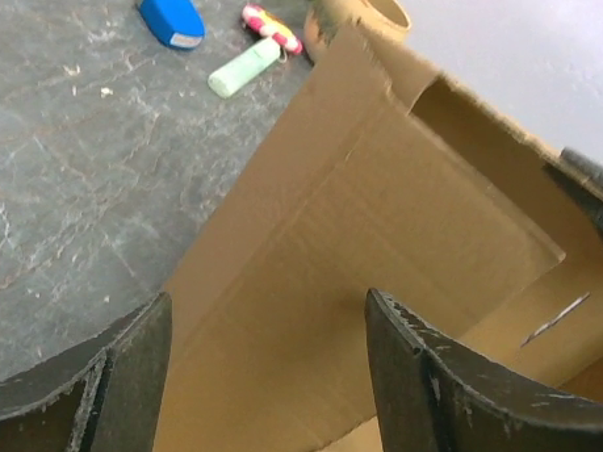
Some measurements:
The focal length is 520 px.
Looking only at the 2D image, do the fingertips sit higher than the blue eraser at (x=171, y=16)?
No.
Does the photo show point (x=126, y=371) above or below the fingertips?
Point (x=126, y=371) appears below the fingertips in the photo.
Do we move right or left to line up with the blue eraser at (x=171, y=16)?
I'd say left.
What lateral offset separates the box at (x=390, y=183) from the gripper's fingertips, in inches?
Around 1.4 in to the right.
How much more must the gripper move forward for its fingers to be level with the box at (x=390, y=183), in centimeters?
Approximately 2.5 cm.
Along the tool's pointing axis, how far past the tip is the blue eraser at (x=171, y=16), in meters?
Still 0.314 m.
